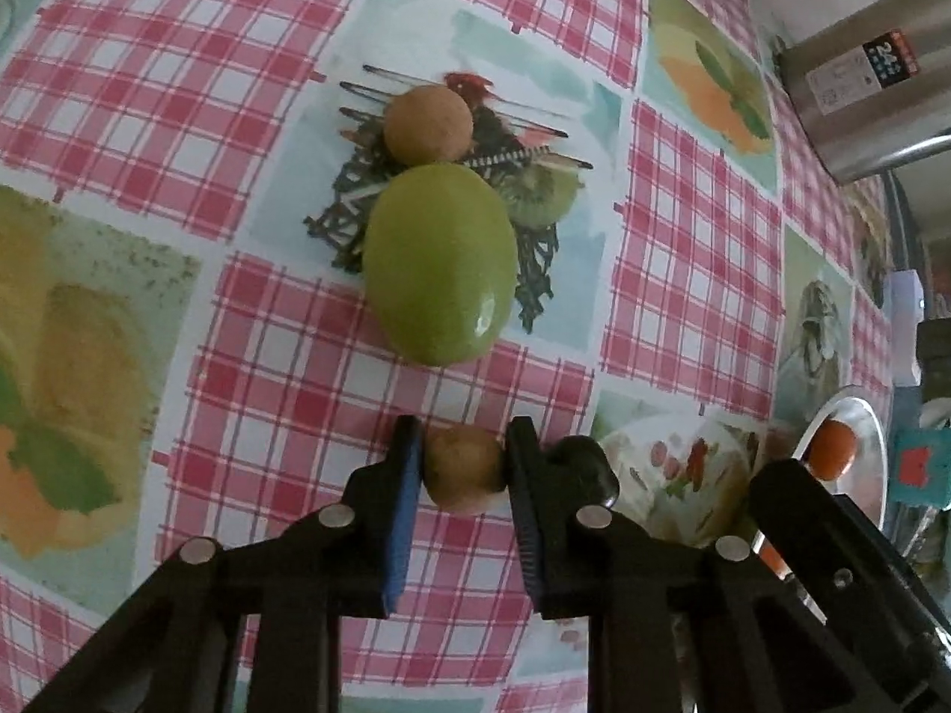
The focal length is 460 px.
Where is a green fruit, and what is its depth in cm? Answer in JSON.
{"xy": [440, 245], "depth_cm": 10.1}
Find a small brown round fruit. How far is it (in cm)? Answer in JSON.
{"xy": [427, 124], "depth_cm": 12.1}
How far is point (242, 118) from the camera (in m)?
0.120
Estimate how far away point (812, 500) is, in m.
0.078
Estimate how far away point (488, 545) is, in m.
0.132
